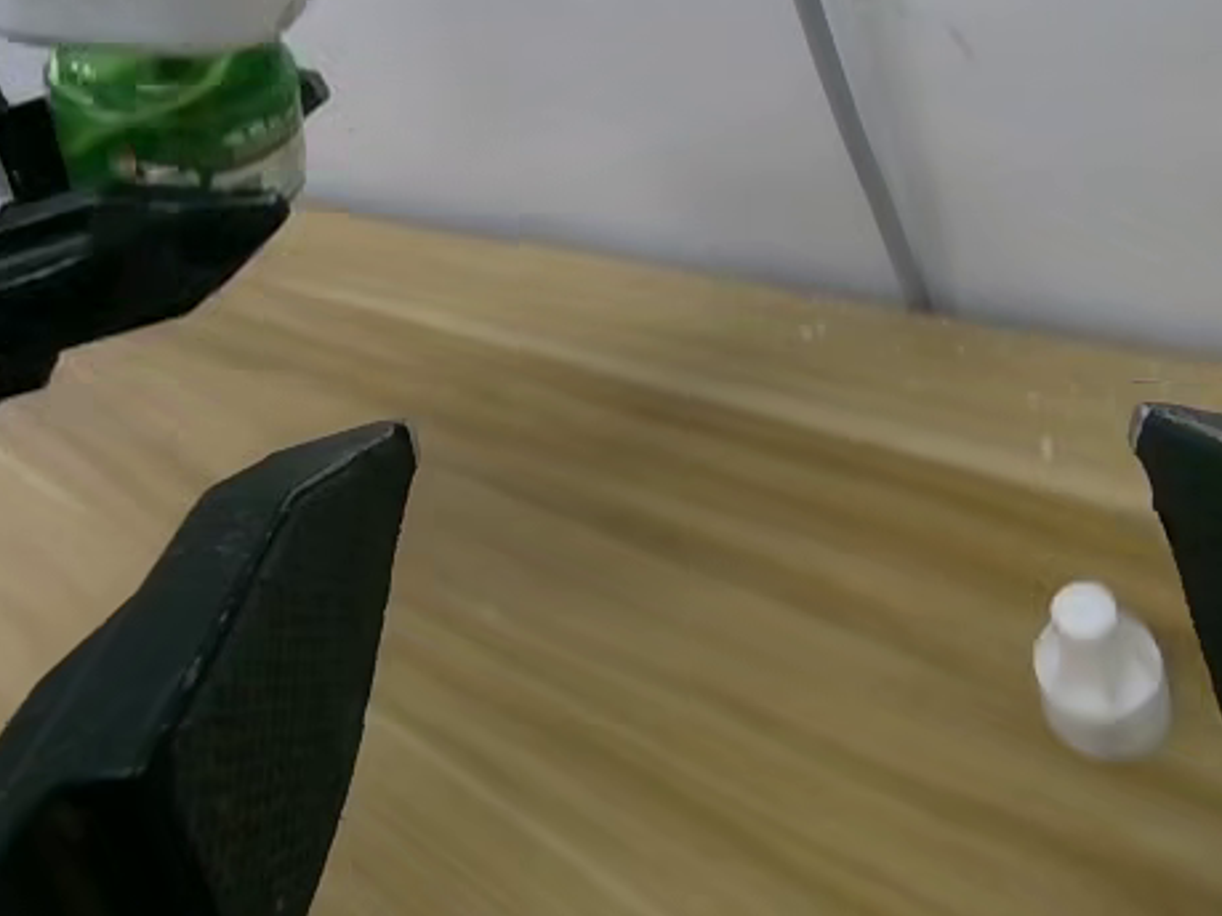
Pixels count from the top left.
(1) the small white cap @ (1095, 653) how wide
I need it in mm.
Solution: 26 mm
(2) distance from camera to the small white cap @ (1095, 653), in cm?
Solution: 21.3 cm
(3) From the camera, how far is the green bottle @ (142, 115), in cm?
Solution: 18.2 cm
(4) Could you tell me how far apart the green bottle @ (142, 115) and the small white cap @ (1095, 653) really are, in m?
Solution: 0.210 m
